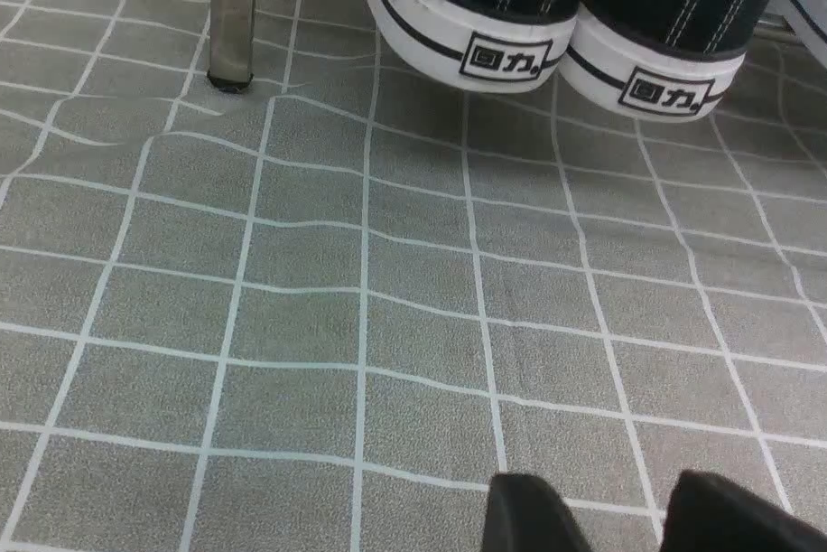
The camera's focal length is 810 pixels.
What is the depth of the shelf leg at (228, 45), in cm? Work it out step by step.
Physical size ≈ 2.3 cm
Edge pixels: (208, 45), (253, 46)
Apparent size = sqrt((253 - 208)^2 + (46 - 45)^2) = 45 px
Depth = focal length * physical size / apparent size = 810 * 2.3 / 45 = 41.4 cm
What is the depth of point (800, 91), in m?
0.527
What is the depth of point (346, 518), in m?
0.252
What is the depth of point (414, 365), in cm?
30.2
